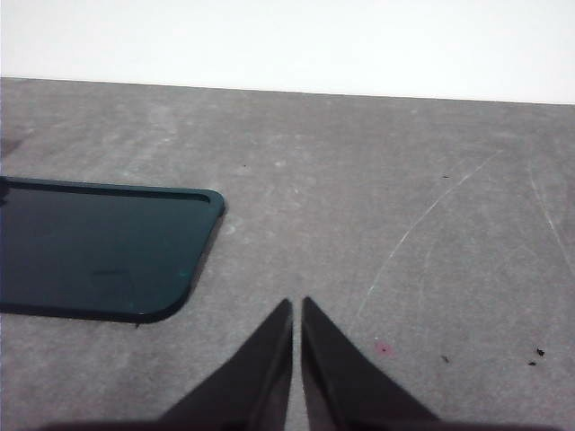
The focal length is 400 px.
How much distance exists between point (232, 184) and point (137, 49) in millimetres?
397

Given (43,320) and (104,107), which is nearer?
(43,320)

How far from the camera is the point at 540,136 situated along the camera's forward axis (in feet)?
1.832

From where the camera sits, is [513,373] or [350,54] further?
[350,54]

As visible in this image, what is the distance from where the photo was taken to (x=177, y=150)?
489 millimetres

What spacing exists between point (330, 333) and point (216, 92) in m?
0.646

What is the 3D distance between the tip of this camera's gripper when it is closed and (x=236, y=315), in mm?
160

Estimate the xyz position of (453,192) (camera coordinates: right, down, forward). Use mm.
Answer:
(164, -23, 420)

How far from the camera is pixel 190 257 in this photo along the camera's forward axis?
1.026 feet

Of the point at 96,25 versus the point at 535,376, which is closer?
the point at 535,376

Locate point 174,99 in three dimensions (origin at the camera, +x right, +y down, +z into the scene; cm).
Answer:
(-19.0, -18.3, 64.4)

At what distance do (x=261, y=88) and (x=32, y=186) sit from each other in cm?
39.9

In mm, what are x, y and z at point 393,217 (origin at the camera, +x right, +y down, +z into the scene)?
(93, 3, 378)

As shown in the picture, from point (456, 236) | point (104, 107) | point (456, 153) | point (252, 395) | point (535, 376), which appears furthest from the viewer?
point (104, 107)

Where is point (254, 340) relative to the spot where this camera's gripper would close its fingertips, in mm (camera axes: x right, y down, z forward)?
(-10, 0, -29)

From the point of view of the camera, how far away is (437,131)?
56.1 cm

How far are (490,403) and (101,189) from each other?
364 millimetres

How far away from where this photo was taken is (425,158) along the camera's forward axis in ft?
1.604

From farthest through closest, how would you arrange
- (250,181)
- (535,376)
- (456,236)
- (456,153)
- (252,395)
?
(456,153) > (250,181) > (456,236) > (535,376) > (252,395)

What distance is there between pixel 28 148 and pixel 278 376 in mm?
510

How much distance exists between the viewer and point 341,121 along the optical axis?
1.919 ft

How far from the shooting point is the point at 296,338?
256 mm

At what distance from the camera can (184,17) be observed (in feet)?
2.097

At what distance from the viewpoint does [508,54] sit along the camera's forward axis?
63.2 cm

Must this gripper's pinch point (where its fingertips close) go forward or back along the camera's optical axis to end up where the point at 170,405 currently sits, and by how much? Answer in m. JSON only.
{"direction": "forward", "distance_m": 0.095}

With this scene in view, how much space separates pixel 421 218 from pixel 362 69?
37.1 cm

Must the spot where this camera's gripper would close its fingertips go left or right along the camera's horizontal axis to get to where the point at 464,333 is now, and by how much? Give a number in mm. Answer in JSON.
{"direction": "right", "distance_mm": 109}
